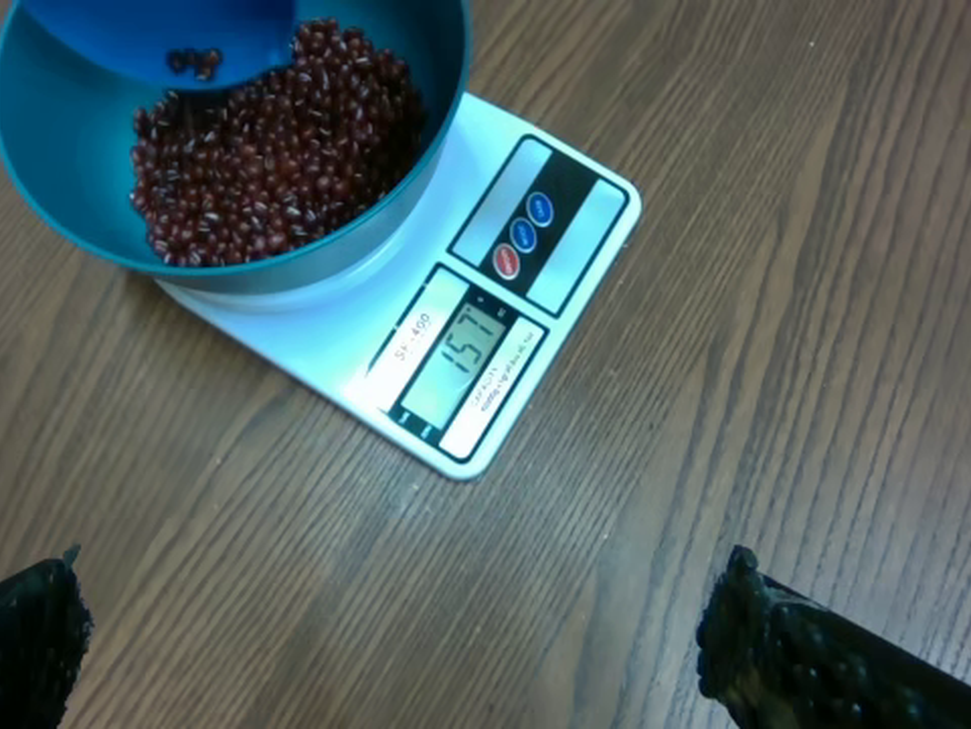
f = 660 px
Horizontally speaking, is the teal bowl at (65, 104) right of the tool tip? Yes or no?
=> no
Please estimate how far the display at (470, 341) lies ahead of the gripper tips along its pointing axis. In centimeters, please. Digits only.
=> 18.2
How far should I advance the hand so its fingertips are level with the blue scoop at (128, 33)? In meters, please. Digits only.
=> 0.231
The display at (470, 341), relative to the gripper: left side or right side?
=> right
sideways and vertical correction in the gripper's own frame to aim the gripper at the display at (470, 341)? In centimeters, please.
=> right by 2.7 / down by 3.9
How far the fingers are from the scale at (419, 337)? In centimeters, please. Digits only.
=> 18.7
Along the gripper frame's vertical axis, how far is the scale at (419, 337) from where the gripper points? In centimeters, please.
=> down by 3.8
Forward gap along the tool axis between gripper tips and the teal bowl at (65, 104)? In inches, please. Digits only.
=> 7.9
